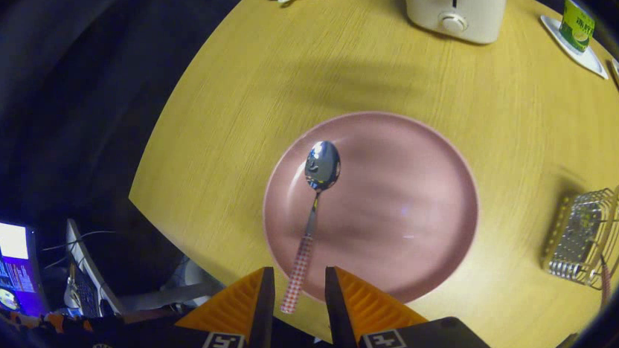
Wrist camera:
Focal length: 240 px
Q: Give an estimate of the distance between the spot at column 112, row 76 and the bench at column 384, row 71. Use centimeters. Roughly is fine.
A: Close to 81 cm.
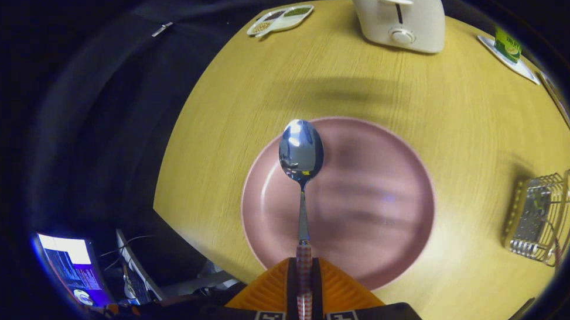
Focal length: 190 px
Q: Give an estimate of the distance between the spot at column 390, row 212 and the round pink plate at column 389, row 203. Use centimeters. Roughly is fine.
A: Close to 1 cm.
